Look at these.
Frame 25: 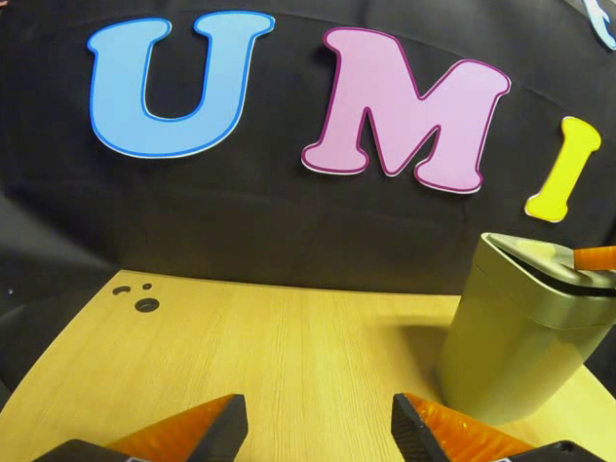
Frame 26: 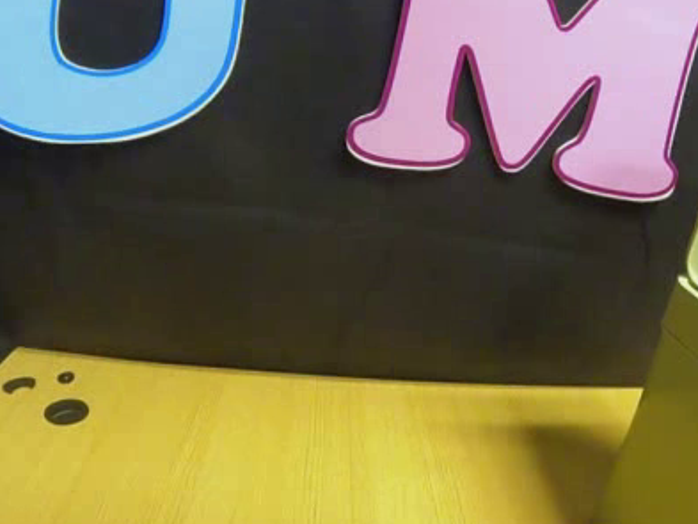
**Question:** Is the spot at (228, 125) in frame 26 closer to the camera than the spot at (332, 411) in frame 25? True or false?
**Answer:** false

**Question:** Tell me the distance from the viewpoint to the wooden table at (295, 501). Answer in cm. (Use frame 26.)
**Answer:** 49 cm

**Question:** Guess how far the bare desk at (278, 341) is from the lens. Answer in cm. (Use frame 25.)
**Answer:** 53 cm

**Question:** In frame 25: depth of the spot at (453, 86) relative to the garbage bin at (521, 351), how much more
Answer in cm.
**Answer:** 19 cm

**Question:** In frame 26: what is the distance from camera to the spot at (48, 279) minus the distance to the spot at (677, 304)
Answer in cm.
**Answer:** 21 cm

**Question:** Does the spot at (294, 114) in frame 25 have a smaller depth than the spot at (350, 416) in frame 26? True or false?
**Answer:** true

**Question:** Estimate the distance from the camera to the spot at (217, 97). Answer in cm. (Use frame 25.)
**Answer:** 45 cm

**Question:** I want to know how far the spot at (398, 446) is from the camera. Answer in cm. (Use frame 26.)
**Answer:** 59 cm

